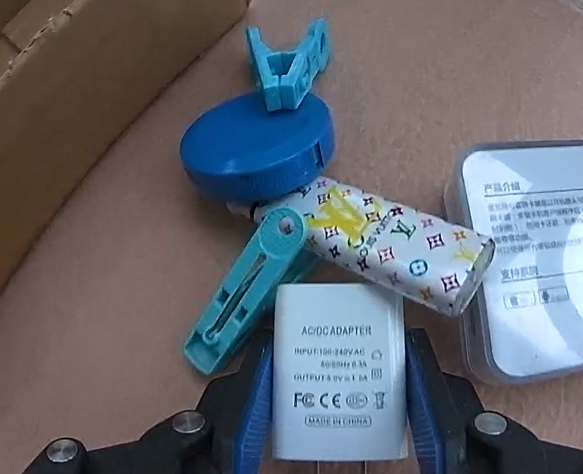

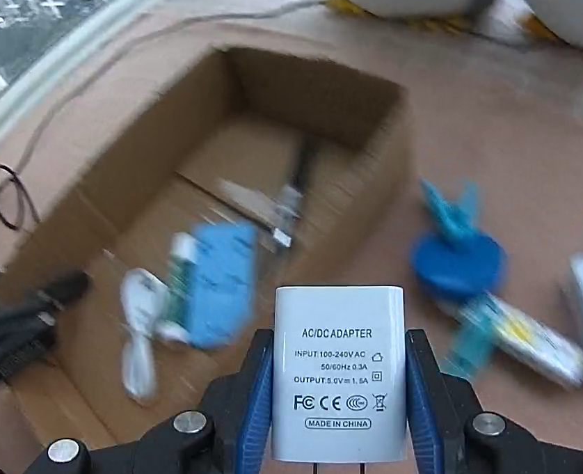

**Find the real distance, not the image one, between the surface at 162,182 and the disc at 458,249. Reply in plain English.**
Around 218 mm.

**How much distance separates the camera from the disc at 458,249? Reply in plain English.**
212 mm or so.

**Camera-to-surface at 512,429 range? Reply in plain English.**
Somewhere near 70 mm.

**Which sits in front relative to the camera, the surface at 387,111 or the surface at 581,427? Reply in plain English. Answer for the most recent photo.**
Closer: the surface at 581,427

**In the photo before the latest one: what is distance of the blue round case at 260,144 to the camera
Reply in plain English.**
The depth is 126 mm.

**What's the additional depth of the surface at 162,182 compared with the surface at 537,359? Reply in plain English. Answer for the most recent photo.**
Approximately 146 mm.

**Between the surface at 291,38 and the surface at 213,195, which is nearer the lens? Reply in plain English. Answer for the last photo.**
The surface at 213,195 sits closer.

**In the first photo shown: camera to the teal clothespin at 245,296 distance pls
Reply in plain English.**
Depth: 116 mm.

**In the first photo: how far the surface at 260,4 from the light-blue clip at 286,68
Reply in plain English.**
Close to 64 mm.

